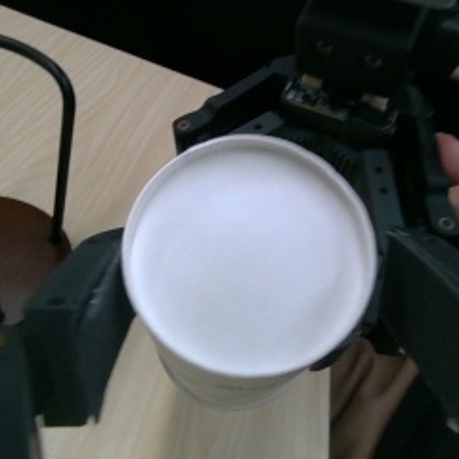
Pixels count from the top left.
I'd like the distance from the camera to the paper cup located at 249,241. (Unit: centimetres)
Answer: 9.8
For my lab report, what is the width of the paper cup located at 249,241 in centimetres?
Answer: 5.3
